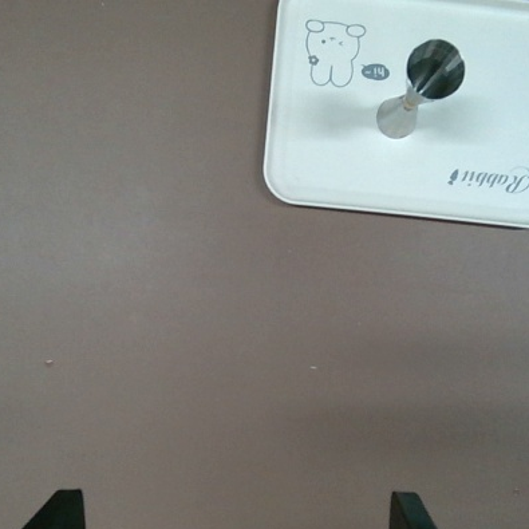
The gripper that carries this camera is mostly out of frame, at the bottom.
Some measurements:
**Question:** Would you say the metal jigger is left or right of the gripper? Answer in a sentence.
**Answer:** Compared with the jaws, the metal jigger is off to the right.

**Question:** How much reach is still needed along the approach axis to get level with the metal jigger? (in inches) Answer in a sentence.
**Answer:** In the pointing direction, the distance still to close between the jaws and the metal jigger is 10.4 inches.

